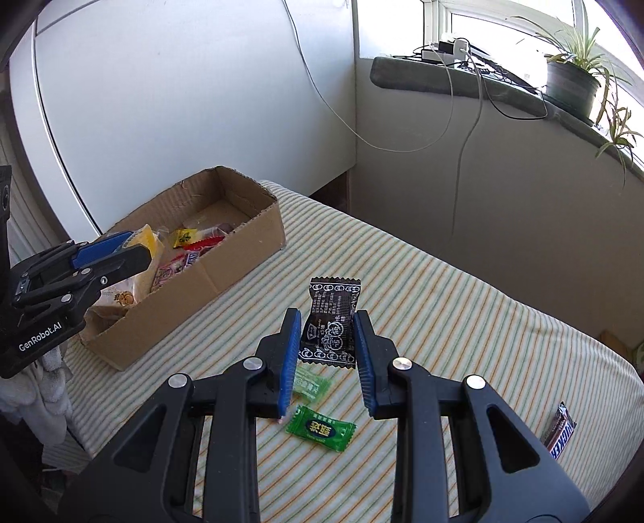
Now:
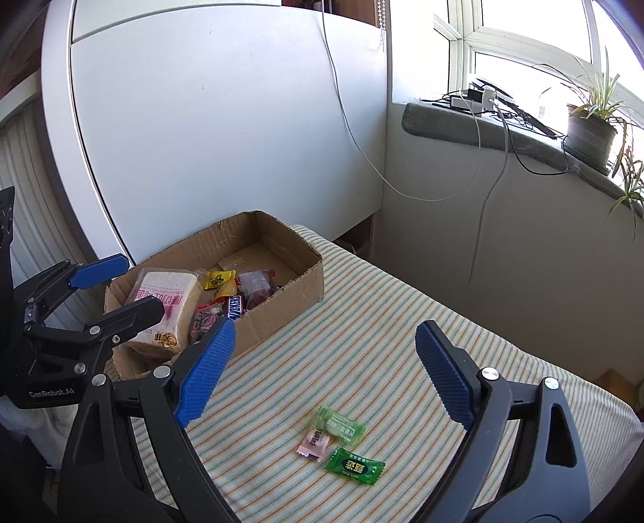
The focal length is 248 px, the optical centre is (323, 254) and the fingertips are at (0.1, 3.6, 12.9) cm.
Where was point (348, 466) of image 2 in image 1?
[312, 429]
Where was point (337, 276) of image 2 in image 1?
[301, 223]
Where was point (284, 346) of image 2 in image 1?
[244, 296]
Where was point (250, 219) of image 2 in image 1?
[212, 175]
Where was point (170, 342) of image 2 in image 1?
[127, 300]
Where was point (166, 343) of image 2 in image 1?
[123, 302]
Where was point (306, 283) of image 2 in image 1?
[261, 226]
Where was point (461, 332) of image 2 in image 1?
[438, 275]
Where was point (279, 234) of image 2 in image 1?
[239, 185]
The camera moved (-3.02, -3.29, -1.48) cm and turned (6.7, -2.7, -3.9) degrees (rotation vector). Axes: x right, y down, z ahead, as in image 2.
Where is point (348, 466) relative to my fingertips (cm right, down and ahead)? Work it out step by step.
In image 1: (312, 429)
Lens distortion: too large to triangulate
Estimated depth ≈ 14.7 cm
Right of the camera ≈ 2.0 cm
Down from the camera ≈ 17.5 cm
From the fingertips = (right, down, depth) − fingertips = (2.0, 17.5, 14.7) − (0.1, 3.6, 12.9) = (1.9, 13.9, 1.8) cm
Would closing now pinch that exact spot? no
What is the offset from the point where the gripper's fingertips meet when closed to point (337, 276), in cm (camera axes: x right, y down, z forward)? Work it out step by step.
In image 1: (301, 223)
Lens distortion: small
Corrected for the turn = (301, 223) rotated by (-6.7, 2.7, 3.9) degrees = (314, 251)
Disparity in y = 251 − 276 = -25 px
Pixels from centre = 251 − 254 = -3 px
Depth = (focal length × move down − pixels from centre × move ahead) ÷ disparity = (248 × (-3.29) − (-3) × (-1.48)) ÷ (-25) = (-815.92 − 4.44) ÷ (-25) = -820.36 ÷ (-25) = 32.8 cm
Right of the camera = (x − centre x) × depth ÷ focal length = (337 − 323) × 32.8 ÷ 248 = 1.9 cm
Down from the camera = (y − centre y) × depth ÷ focal length = (276 − 254) × 32.8 ÷ 248 = 2.9 cm
From the fingertips = (right, down, depth) − fingertips = (1.9, 2.9, 32.8) − (0.1, 3.6, 12.9) = (1.8, -0.7, 19.9) cm
Would closing now pinch that exact spot? no
